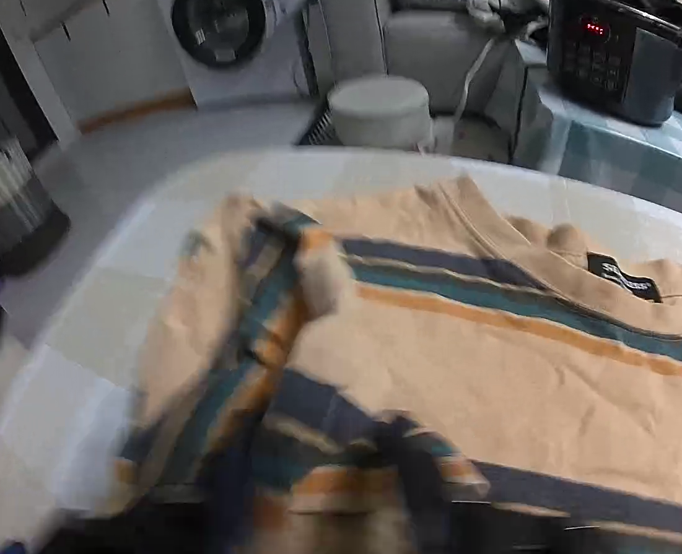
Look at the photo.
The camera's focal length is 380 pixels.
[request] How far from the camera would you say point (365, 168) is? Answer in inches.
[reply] 11.1 inches
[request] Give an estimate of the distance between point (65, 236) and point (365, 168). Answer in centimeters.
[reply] 144.2 centimeters
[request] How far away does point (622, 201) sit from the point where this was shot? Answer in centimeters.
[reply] 23.7 centimeters
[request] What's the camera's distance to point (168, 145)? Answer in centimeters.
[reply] 157.6 centimeters
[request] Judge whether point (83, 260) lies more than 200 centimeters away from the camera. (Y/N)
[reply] N
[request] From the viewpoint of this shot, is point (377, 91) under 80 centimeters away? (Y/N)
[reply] N
